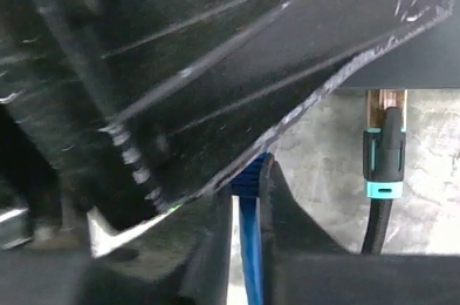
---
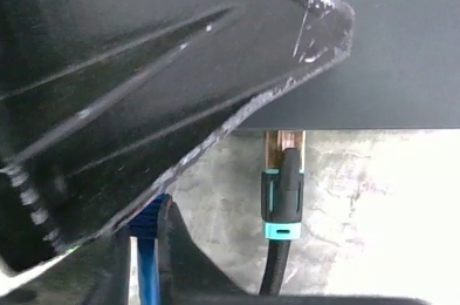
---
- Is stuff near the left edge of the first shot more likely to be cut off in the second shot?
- Yes
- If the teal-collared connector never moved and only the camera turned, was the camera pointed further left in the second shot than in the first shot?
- No
